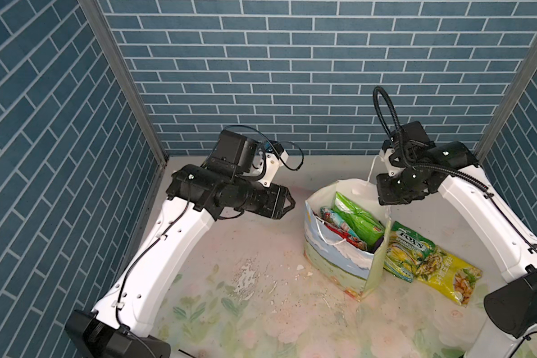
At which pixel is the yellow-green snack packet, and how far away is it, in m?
(440, 269), 0.913 m
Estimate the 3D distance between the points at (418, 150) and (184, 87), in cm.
77.7
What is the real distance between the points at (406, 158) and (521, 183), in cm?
64.7
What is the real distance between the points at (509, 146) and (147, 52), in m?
1.17
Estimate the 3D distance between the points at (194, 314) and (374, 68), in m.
0.86
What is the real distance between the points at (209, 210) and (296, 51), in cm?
63.9
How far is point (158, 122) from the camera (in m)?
1.14
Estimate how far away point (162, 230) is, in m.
0.45
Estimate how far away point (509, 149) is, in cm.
109.8
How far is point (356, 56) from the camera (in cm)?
96.3
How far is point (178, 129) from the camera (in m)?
1.17
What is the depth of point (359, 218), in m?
0.84
